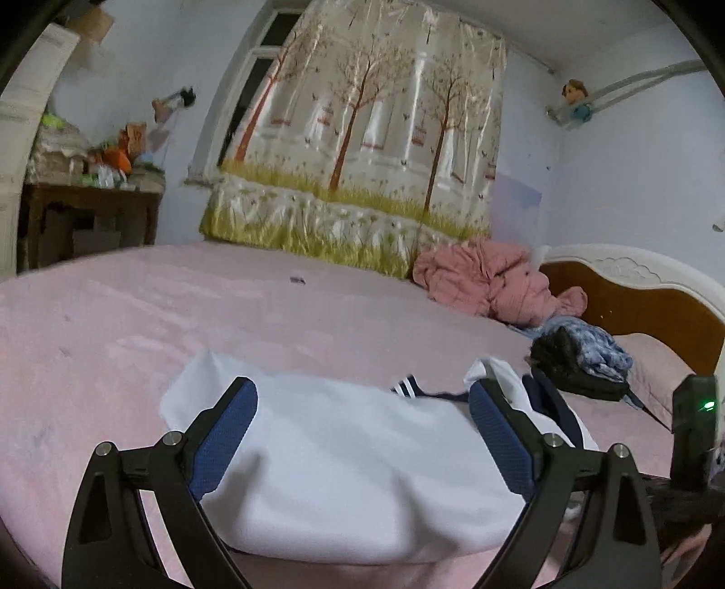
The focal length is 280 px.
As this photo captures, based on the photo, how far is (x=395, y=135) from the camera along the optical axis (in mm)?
1264

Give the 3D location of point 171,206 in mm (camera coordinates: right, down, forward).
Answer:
(-1134, -577, 1310)

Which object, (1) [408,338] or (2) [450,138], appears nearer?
(1) [408,338]

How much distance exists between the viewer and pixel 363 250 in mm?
1453

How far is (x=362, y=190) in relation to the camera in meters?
1.361

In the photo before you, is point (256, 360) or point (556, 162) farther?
point (556, 162)

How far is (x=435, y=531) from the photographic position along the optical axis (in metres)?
0.138

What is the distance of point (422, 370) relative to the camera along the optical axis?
1.571 ft

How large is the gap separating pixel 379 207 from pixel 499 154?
0.892 meters

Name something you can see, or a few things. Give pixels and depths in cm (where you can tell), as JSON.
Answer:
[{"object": "pink quilt", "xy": [490, 281], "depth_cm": 116.8}, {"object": "pink bed", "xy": [135, 326], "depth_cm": 32.5}, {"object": "cluttered wooden table", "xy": [94, 195]}, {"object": "tree-print curtain", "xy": [362, 150], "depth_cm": 131.6}, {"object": "wooden headboard", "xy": [643, 303]}]

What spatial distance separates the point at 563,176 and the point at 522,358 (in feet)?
5.039

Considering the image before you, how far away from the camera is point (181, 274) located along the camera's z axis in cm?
61.7

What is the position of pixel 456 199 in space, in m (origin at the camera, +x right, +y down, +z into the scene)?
(0.538, -0.580, 1.425)

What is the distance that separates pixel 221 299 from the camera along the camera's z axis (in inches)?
21.41

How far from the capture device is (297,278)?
0.914 metres

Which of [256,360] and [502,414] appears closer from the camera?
[502,414]

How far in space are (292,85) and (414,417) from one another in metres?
1.579

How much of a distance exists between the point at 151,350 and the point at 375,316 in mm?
541
